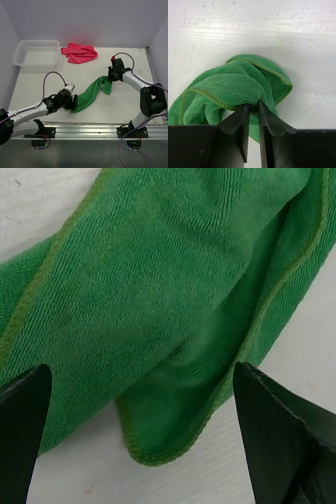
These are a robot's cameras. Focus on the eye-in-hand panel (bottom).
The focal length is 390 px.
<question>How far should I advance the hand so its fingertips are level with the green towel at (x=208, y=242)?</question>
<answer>2.1 in</answer>
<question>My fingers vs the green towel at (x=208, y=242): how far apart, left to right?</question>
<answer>1.1 in right</answer>
